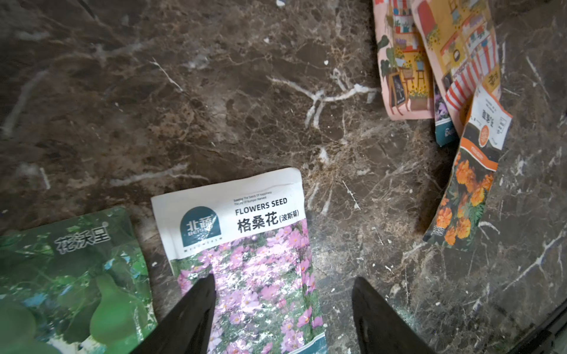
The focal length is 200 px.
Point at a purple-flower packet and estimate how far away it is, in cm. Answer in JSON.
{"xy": [233, 227], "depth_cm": 15.0}
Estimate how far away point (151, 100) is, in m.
0.134
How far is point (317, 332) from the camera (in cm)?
18.2
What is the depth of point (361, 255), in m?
0.198
